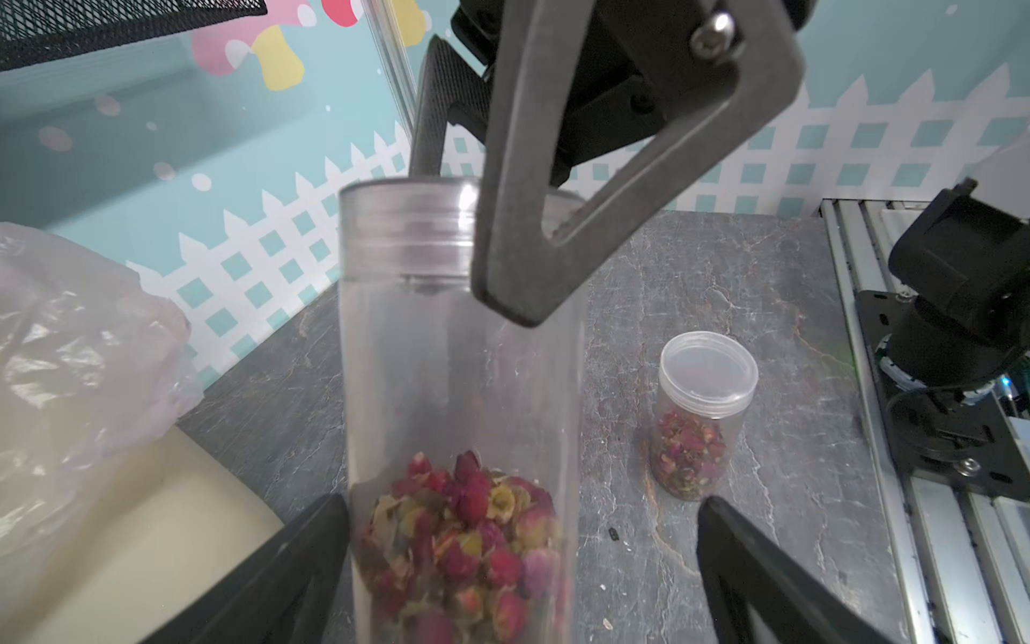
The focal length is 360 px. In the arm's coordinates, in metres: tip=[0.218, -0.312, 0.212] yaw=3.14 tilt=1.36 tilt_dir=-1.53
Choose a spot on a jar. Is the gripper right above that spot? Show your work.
Jar: pixel (706, 367)
Where the gripper would land: below the picture
Error right in the picture: about 0.101 m
Error up in the picture: about 0.111 m
Picture right, in the arm's axes = (cos(yaw), sin(yaw)) = (cos(3.14), sin(3.14)) = (-1.000, 0.002)
Picture up, in the arm's axes = (-sin(yaw), cos(yaw)) = (-0.002, -1.000)
Move = error right * picture right + error up * picture up = 0.101 * (-1.000, 0.002) + 0.111 * (-0.002, -1.000) = (-0.101, -0.111) m
New position = tip + move = (0.218, -0.312) + (-0.101, -0.111) = (0.117, -0.423) m
Length of the move = sqrt((-0.101)^2 + (-0.111)^2) = 0.150 m
Lined up (within 0.02 m)? 0.150 >= 0.02, so no
